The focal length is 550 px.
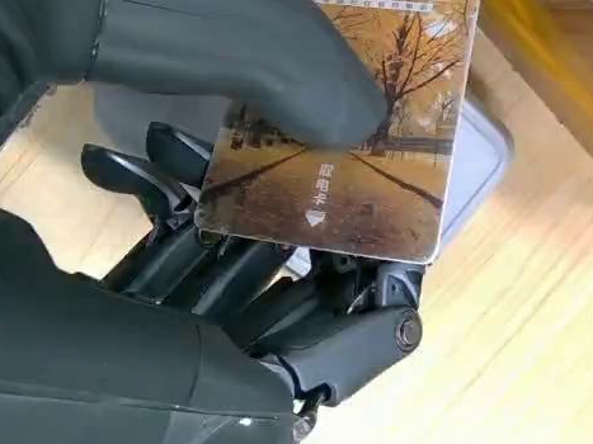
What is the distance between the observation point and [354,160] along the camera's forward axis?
4.64 inches

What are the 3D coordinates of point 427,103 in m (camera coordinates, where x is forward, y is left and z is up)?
(0.116, -0.028, 0.026)

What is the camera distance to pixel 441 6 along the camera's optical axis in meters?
0.119

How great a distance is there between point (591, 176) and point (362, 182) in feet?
0.507

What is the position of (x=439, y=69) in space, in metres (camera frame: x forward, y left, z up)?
(0.116, -0.031, 0.033)

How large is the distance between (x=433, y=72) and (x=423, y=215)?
3.2 centimetres

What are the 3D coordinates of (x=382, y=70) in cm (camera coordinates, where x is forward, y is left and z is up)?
(12.0, -1.9, 3.4)

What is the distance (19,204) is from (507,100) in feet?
0.604

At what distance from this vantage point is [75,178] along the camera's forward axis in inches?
8.07

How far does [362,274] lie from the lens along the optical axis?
0.427 ft

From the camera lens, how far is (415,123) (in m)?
0.115

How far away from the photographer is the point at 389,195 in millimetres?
115

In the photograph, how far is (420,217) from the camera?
11.2cm

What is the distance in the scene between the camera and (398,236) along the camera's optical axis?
0.371 feet

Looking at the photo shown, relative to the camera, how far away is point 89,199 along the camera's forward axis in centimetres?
20.7
